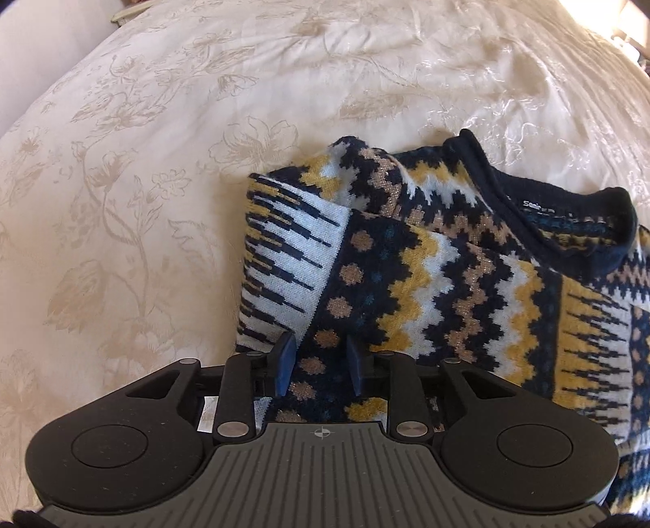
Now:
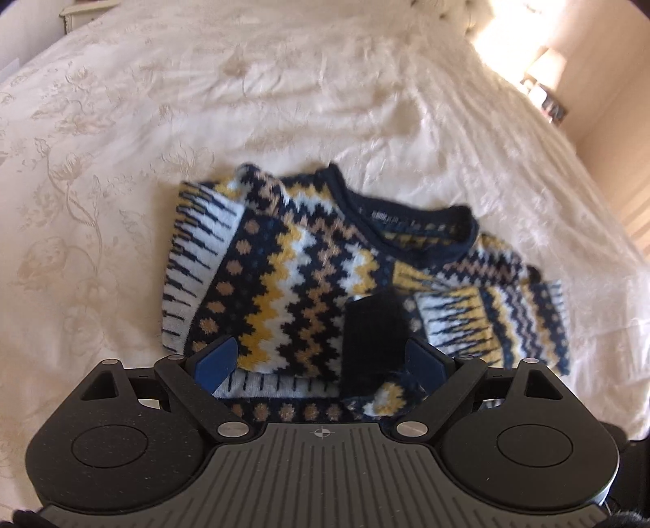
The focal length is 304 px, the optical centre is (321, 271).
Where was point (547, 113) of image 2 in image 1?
[645, 72]
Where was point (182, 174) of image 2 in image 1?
[253, 161]
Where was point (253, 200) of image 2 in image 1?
[361, 194]
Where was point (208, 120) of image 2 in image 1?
[285, 87]
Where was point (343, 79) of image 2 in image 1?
[443, 33]
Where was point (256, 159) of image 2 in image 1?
[358, 130]
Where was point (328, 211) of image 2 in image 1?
[471, 202]
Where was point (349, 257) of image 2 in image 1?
[507, 275]
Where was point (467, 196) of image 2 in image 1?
[616, 175]
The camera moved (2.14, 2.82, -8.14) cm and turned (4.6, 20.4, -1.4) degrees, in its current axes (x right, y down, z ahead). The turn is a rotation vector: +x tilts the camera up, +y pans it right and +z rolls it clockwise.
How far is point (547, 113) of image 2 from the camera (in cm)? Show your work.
Match in image 1: (645, 72)
Lens distortion: too large to triangulate
Depth by eye ≈ 117.5 cm
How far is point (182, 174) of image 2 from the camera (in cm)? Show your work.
Match in image 1: (253, 161)
Lens distortion: too large to triangulate
Depth by eye ≈ 24.4 cm
